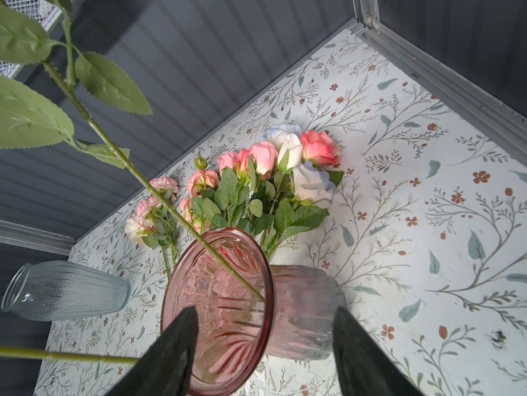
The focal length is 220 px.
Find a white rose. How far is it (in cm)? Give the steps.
Position in the image: (314, 188)
Edge pixels: (292, 176), (333, 191)
Apparent size = sqrt((333 - 292)^2 + (191 - 176)^2) = 44 px
Physical size: about 6.7 cm
Distance from the camera = focal length * physical size / apparent size = 220 * 6.7 / 44 = 33.5 cm
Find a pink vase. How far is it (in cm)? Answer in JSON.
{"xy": [222, 339], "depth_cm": 17.6}
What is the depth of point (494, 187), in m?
0.27
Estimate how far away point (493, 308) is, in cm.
22.8
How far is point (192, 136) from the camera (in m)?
0.68
